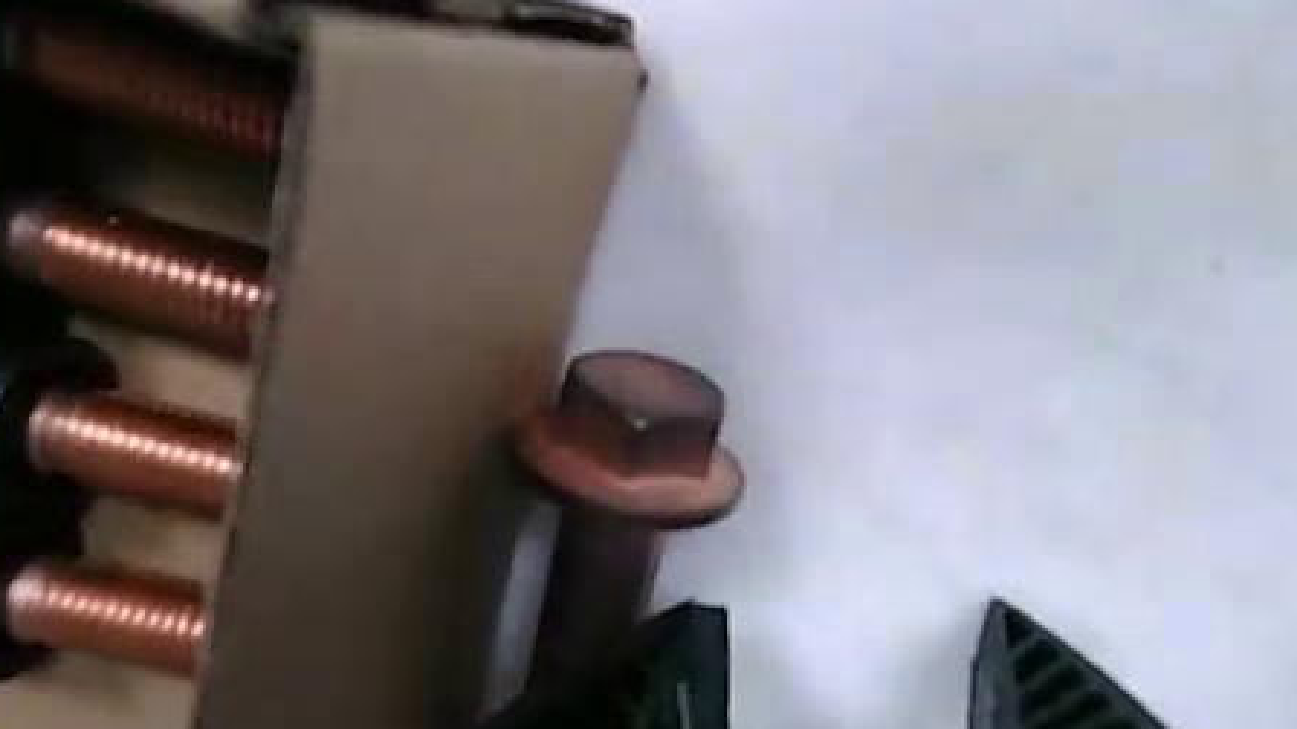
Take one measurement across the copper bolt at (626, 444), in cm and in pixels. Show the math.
Real span: about 2.6 cm
Opposite edges: (621, 351), (637, 617)
Apparent span = sqrt((637 - 621)^2 + (617 - 351)^2) = 266 px
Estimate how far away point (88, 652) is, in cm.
13.5
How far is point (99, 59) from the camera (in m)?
0.12
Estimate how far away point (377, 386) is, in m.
0.10
